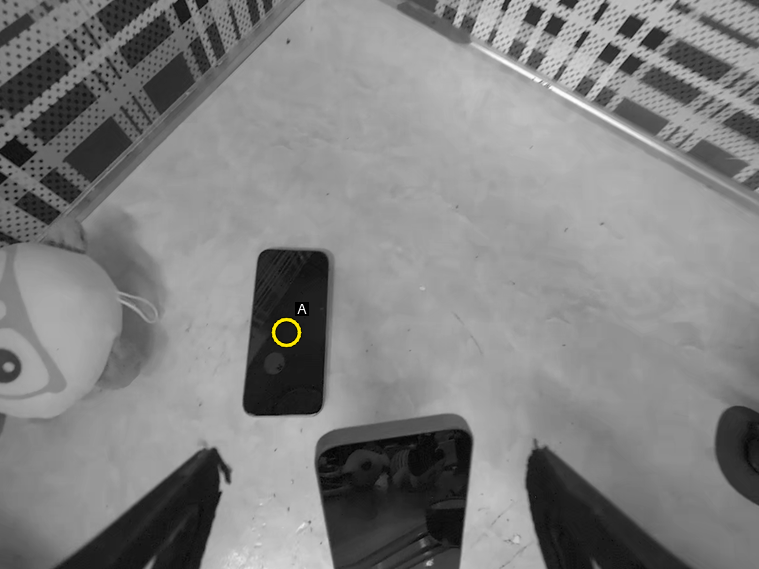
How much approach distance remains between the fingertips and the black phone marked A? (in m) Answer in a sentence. The forward offset of the black phone marked A from the gripper's fingertips along the gripper's pointing direction is 0.194 m.
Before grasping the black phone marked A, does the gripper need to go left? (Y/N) Y
